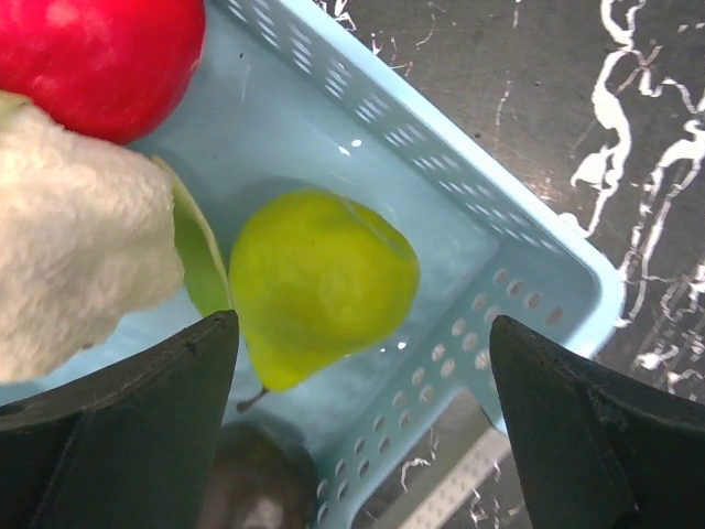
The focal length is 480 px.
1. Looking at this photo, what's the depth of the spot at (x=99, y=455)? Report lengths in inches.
3.0
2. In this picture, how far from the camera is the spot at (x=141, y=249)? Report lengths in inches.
6.0
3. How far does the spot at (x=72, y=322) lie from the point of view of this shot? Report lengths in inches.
5.6
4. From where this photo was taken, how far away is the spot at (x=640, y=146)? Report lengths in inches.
8.7
